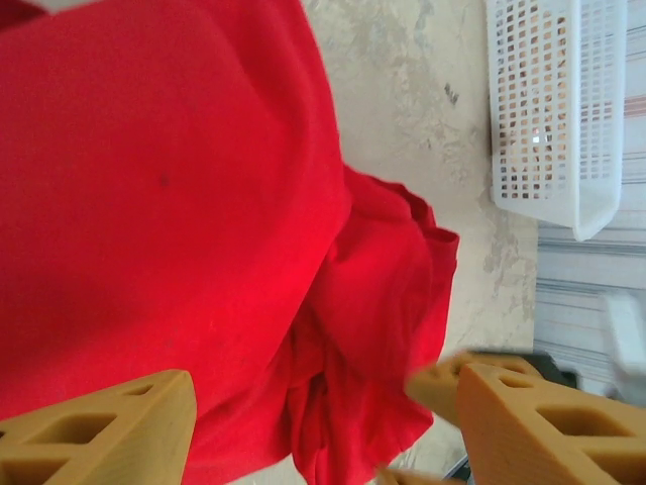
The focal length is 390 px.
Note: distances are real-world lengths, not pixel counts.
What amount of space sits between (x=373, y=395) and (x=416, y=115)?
26.2cm

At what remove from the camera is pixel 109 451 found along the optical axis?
0.06m

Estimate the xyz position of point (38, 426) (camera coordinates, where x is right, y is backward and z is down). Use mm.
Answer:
(-48, -67, 32)

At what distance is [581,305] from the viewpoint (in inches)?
26.56

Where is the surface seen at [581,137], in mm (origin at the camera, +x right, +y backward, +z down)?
(399, -591, -155)

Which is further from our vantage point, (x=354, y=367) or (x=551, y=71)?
(x=551, y=71)

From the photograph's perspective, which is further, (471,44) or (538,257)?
(538,257)

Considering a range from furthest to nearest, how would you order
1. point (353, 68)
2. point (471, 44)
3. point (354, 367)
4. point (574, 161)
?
point (471, 44) → point (574, 161) → point (353, 68) → point (354, 367)

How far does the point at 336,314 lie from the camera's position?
20.1cm

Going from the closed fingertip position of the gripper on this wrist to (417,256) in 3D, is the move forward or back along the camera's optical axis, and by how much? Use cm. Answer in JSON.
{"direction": "forward", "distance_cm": 13.0}

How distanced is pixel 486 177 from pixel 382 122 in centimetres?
22.3

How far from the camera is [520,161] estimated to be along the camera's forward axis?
18.02 inches

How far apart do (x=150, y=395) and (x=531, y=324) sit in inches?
27.86

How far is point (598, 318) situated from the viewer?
65.9cm

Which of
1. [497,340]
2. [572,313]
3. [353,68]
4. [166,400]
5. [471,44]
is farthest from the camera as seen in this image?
[572,313]

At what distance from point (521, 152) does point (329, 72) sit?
11.08 inches

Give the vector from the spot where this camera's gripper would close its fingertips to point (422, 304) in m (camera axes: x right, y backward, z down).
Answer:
(0.060, -0.137, 0.004)

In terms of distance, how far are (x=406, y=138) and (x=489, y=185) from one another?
0.637ft

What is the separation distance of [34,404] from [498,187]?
1.636 feet

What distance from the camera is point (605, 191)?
22.93 inches

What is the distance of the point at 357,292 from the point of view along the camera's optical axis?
0.20 meters

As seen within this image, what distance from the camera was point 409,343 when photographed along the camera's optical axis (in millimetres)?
221

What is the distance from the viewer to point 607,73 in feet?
1.84

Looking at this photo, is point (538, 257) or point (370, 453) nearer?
point (370, 453)

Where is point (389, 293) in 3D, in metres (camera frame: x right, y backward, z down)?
(0.038, -0.213, 0.029)

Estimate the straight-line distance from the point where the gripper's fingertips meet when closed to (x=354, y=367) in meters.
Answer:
0.13

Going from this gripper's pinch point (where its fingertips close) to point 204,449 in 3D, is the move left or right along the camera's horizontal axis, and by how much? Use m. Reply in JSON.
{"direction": "left", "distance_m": 0.054}
